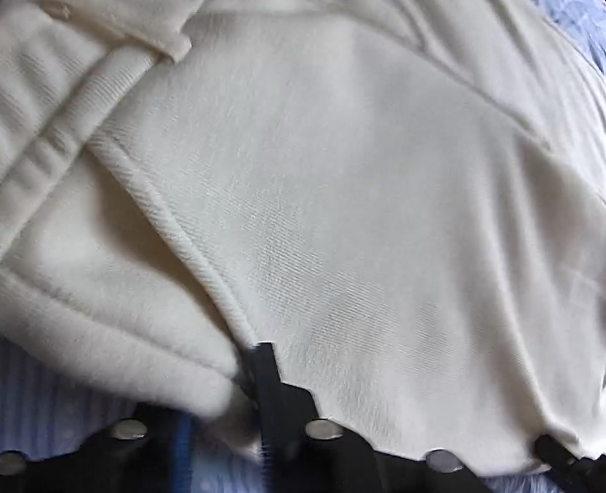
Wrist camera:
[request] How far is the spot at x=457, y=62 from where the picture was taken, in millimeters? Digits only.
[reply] 209
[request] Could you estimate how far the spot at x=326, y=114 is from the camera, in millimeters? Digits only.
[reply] 153
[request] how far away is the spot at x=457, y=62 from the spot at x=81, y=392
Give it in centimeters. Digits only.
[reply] 25.3
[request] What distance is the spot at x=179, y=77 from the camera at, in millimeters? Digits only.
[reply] 119
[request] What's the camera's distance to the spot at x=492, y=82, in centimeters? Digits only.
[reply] 22.6
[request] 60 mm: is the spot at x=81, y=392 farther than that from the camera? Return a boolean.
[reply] true
